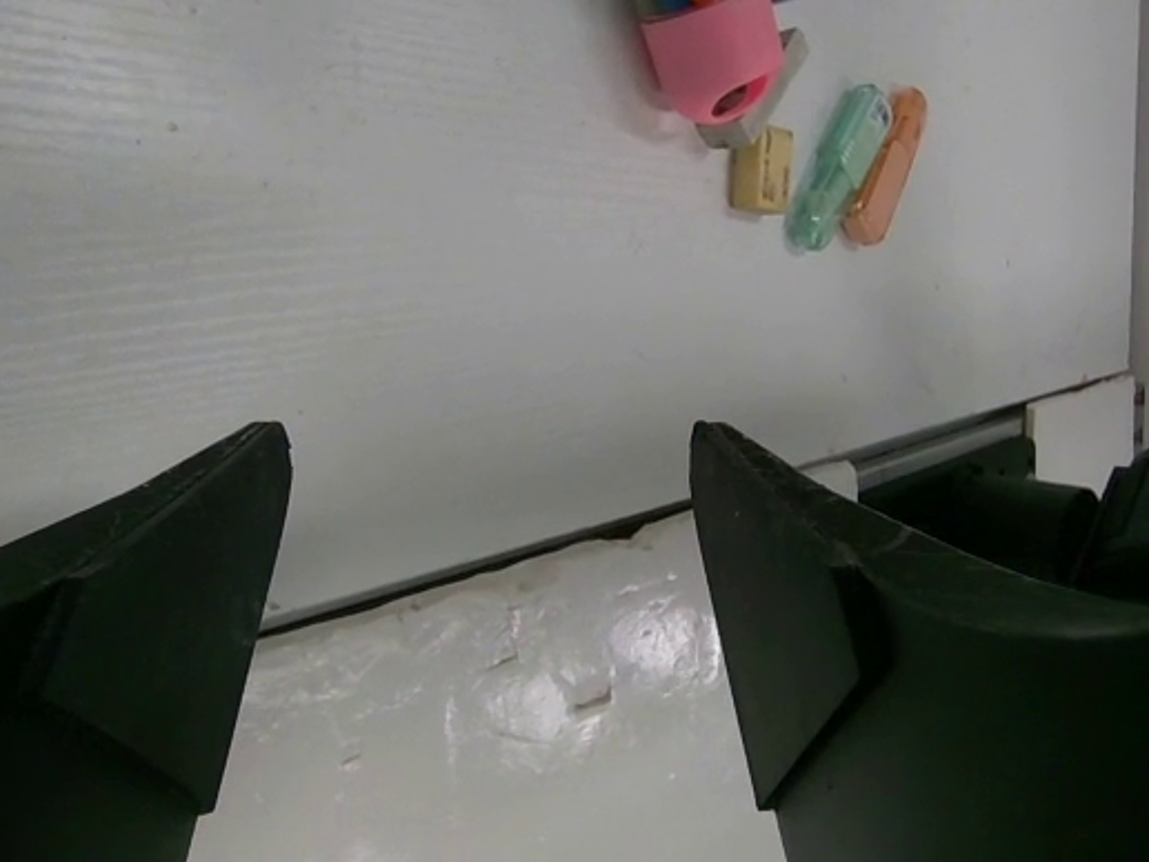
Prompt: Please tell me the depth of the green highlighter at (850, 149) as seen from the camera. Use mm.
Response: 372

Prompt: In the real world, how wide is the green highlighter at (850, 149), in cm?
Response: 2.4

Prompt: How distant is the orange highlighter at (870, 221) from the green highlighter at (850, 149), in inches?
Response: 1.3

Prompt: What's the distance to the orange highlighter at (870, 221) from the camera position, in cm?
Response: 38.3

